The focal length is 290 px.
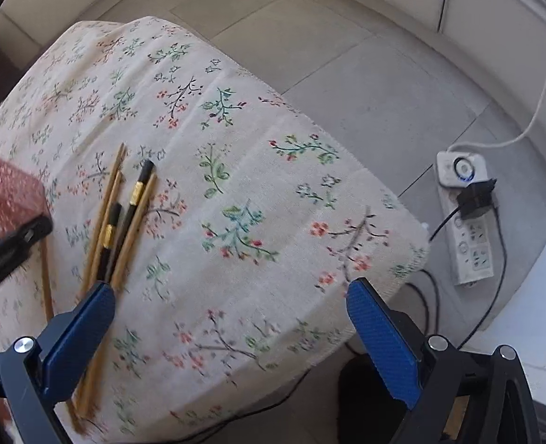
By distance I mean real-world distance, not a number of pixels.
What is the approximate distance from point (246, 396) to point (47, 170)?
33.3 centimetres

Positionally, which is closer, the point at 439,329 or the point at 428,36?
the point at 439,329

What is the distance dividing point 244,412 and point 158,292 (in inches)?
13.47

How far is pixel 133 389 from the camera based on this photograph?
0.601 ft

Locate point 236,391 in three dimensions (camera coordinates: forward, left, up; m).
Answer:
(0.174, 0.021, -0.118)

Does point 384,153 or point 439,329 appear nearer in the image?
point 439,329

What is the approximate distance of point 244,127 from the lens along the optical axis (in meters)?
0.222

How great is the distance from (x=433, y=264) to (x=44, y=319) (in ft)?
1.732

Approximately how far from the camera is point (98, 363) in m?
0.195

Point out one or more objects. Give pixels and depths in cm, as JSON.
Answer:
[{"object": "floral-cloth desk", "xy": [260, 194], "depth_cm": 20.5}]

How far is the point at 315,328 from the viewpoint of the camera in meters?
0.175

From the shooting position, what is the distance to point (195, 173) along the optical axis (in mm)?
223

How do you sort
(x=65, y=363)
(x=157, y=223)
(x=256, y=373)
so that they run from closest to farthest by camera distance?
(x=65, y=363) < (x=256, y=373) < (x=157, y=223)

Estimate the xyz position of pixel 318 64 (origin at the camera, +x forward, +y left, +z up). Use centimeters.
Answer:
(54.3, -10.7, 32.8)

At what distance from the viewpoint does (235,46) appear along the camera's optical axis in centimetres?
60.7

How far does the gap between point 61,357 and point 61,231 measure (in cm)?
24.1

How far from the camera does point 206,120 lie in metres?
0.232

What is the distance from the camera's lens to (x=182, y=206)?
0.718 ft
